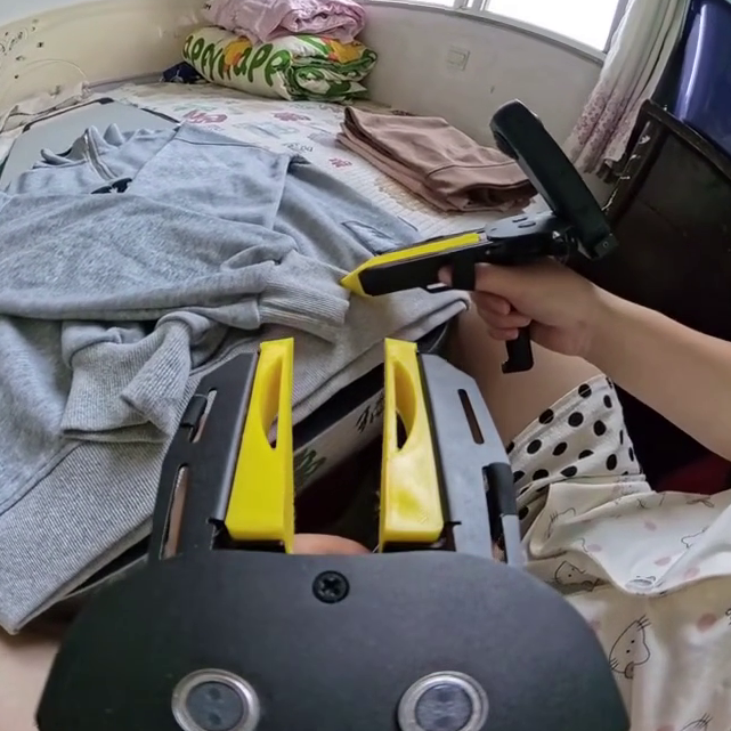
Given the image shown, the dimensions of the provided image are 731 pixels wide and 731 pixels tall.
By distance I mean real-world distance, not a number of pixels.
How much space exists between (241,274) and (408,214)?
410 millimetres

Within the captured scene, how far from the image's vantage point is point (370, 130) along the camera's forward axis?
2.342 feet

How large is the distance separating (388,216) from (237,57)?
1.608m

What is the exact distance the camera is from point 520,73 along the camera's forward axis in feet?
3.210

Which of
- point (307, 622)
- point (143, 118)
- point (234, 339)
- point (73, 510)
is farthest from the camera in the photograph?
point (143, 118)

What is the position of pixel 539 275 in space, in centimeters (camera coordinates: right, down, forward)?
(13.7, -6.7, 22.4)

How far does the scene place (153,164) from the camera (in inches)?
16.68

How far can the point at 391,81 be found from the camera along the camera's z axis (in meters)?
1.373

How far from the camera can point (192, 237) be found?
0.329 metres

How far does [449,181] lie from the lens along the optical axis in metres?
0.595

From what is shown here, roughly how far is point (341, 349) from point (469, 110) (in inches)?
65.71

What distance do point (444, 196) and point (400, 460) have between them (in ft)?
2.170

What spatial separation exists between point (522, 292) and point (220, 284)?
0.249m

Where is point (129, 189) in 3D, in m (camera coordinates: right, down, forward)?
(-0.371, -0.272, 0.368)

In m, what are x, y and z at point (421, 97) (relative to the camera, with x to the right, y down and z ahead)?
(0.338, -1.434, 1.347)

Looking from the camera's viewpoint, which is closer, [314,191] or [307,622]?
[307,622]

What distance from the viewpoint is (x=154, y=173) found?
41.0cm

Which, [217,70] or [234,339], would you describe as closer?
[234,339]

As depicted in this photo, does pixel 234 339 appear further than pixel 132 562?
Yes

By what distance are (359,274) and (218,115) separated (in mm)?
1045

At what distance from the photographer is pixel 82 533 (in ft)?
0.486

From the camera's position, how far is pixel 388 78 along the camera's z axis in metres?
1.370

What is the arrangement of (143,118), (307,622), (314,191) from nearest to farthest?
(307,622)
(314,191)
(143,118)
